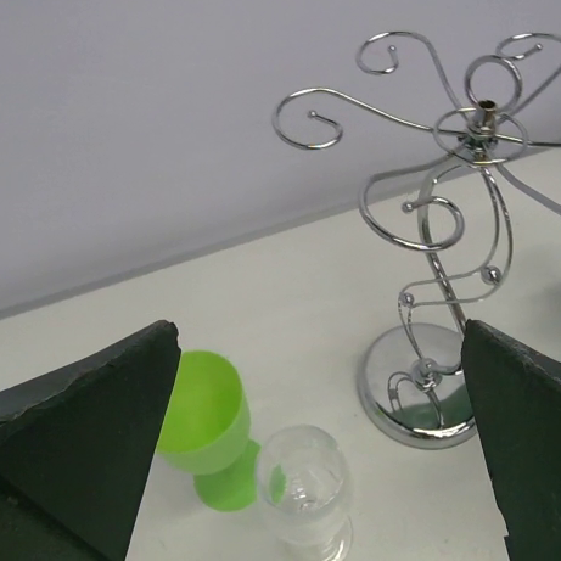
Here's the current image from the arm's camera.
Prompt: I need to know whether the lime-green plastic cup at (202, 393) is less than 20 cm from the hand's fingertips. Return a boolean.
Response: False

